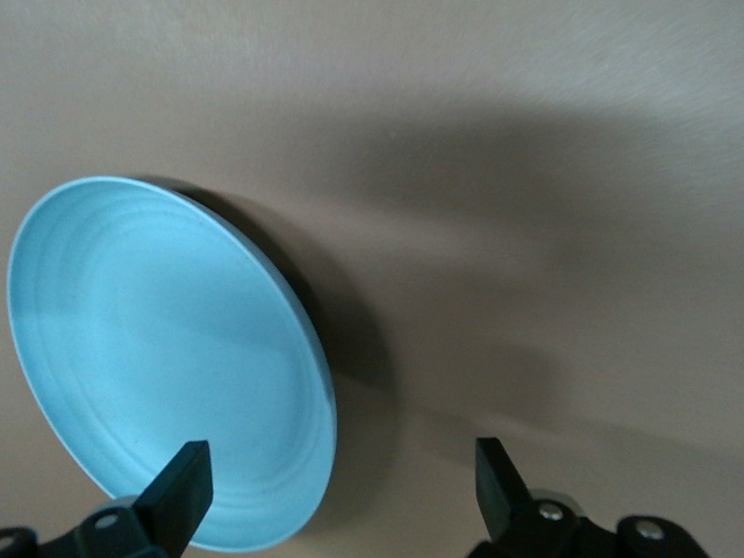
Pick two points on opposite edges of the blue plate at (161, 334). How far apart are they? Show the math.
True span ≈ 19.7 cm
Opposite edges: (52, 192), (295, 531)
Apparent span = sqrt((295 - 52)^2 + (531 - 192)^2) = 417 px
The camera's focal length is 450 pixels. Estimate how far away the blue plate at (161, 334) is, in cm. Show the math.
Distance from the camera = focal length * true span / apparent span = 450 * 19.7 / 417 = 21.3 cm
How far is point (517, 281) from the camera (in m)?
0.164
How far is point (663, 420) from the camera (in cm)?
16.0
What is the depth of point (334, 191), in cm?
18.0
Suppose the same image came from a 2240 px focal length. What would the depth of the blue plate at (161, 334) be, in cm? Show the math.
Distance from the camera = focal length * true span / apparent span = 2240 * 19.7 / 417 = 105.8 cm
